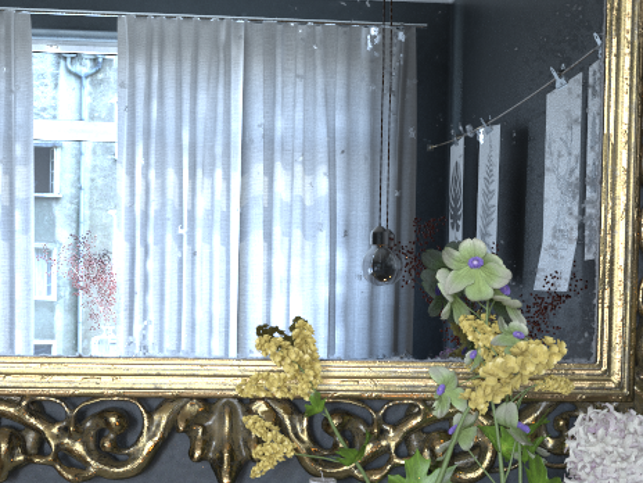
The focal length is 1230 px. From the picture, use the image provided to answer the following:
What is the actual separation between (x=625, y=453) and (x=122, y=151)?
627 mm

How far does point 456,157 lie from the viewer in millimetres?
1300

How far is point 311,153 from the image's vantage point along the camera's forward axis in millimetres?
1292

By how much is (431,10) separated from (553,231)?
264 millimetres

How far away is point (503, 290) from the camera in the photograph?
4.15ft

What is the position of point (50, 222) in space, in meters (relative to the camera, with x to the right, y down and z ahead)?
(-0.28, -0.02, 1.28)

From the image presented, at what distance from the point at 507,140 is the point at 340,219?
7.7 inches

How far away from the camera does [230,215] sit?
1.29 m

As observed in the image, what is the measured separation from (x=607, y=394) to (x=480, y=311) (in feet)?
0.53

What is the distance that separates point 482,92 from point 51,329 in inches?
20.1

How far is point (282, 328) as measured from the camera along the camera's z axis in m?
1.29

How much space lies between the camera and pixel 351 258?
129 cm

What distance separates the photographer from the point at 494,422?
4.20ft

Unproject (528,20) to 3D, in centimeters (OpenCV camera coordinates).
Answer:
(22, -23, 131)

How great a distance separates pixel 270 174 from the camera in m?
1.29

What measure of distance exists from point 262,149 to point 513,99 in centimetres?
27

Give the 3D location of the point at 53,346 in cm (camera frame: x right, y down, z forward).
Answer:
(-27, 11, 127)

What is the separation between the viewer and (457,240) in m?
1.30
